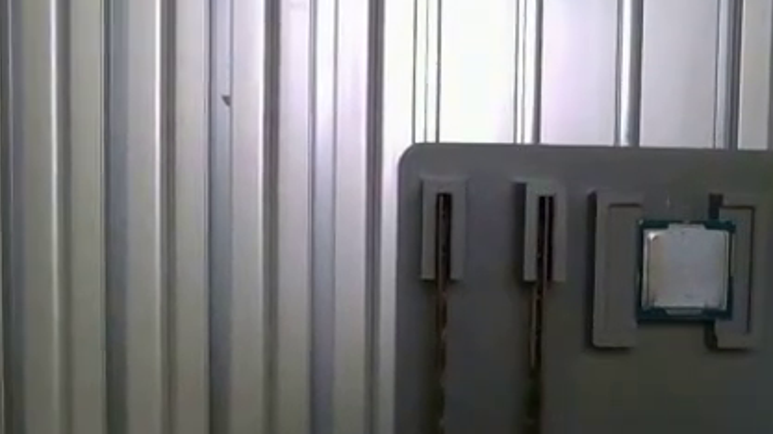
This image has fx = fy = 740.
Give me the width of the square silver processor chip near (683, 255), please. Give it in centimetres. Leave out the unit.
3.3

Guess how far the square silver processor chip near (683, 255) is from the lens. Give it in centimetres. Leave out the unit.
26.8

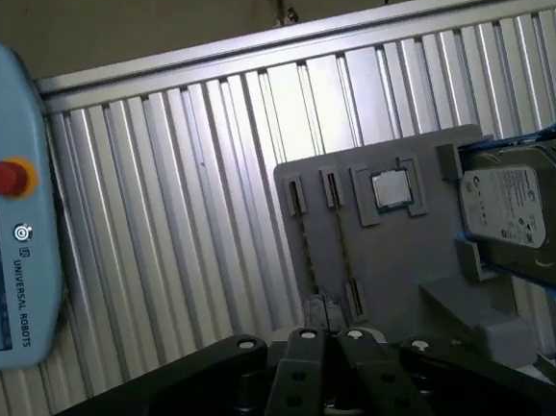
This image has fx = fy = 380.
Guess how far the square silver processor chip near (390, 184) is from the lens. Give it in centimetres. Leave out the unit.
35.9

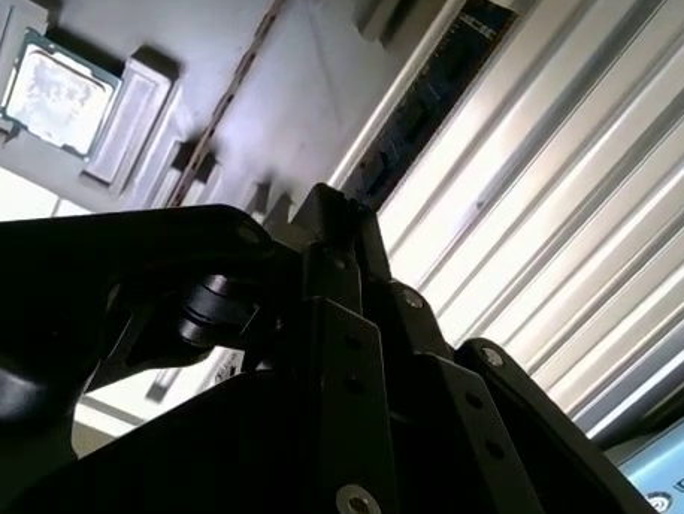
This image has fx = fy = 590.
Guess how far the square silver processor chip near (60, 94) is from the lens. Give it in centimetres. Leave out the unit.
21.9

